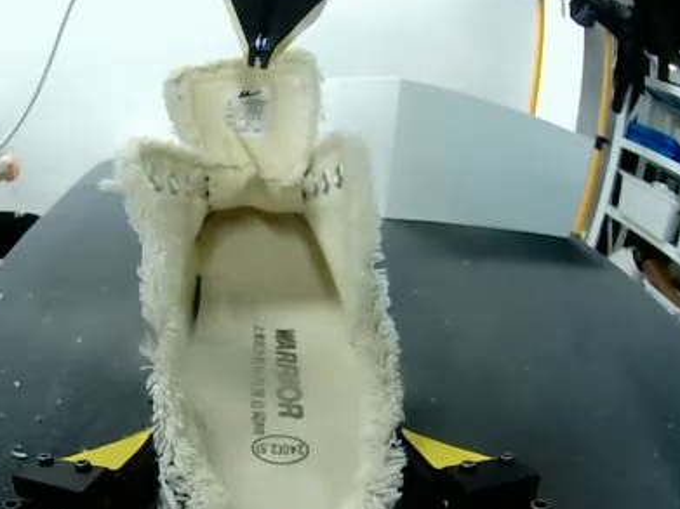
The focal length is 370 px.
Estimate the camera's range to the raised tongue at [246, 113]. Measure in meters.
0.158

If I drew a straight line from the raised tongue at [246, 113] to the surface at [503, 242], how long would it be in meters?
0.306

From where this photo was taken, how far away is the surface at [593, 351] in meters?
0.210

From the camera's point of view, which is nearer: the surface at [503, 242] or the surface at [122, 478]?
surface at [122, 478]

